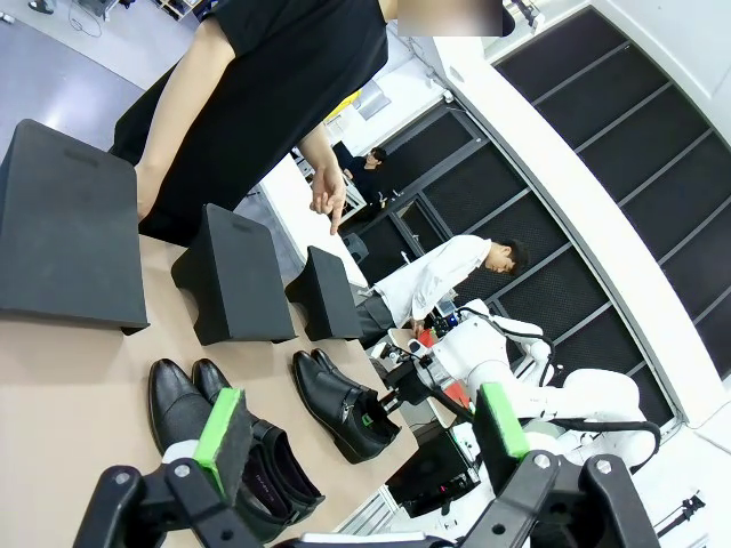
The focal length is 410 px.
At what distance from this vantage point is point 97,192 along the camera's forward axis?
0.45 metres

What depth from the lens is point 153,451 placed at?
427mm

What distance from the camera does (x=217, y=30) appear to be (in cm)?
57.0

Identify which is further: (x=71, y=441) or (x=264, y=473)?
(x=264, y=473)

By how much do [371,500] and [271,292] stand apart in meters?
0.65

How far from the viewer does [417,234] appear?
192.67 inches

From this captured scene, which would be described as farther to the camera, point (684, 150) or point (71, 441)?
point (684, 150)

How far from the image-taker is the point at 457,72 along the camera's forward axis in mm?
4281

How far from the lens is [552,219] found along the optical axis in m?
4.28

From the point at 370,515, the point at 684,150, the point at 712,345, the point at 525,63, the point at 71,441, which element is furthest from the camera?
the point at 525,63

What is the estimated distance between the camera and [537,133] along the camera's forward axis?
4.17 meters

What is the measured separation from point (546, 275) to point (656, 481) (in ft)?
8.10

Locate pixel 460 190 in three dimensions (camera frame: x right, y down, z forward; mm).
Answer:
(1136, -1068, 4742)

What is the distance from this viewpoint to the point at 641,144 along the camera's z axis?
359.5 cm

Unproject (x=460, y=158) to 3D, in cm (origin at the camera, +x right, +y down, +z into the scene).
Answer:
(114.9, -146.4, 473.3)

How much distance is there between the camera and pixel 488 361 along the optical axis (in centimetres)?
75.2

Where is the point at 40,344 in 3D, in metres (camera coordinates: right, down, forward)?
(-0.368, 0.073, 0.364)

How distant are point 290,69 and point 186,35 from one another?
535.3 centimetres

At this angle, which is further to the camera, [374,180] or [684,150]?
[374,180]

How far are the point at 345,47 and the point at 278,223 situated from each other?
0.78 m

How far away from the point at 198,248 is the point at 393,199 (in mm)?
4477

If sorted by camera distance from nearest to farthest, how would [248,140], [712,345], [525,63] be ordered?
[248,140] → [712,345] → [525,63]

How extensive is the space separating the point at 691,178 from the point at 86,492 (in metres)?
4.96
